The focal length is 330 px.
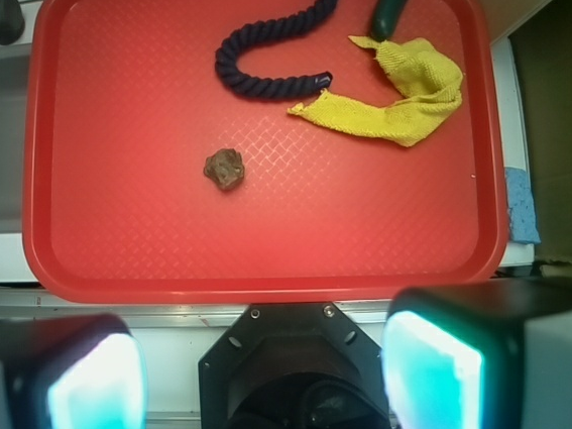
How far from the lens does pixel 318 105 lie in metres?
0.293

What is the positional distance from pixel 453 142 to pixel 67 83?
360 mm

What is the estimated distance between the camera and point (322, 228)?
0.962ft

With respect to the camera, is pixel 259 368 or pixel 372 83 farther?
pixel 372 83

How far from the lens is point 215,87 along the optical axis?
295 mm

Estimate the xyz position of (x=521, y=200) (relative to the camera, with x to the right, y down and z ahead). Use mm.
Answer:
(211, -13, 296)

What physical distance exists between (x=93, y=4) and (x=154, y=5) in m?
0.062

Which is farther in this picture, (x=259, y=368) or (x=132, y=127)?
(x=132, y=127)

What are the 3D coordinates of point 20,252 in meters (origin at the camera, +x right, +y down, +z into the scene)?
(-0.243, 0.035, 0.280)

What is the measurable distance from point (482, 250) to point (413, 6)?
23.8cm

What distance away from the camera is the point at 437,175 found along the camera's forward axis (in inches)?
11.99

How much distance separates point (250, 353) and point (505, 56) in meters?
0.370

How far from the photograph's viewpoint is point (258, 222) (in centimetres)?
28.9

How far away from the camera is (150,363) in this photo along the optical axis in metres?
0.276

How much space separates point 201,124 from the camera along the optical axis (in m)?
0.291

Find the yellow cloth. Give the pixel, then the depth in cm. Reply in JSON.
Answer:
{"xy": [405, 93], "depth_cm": 29.7}

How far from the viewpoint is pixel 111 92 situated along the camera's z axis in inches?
11.35
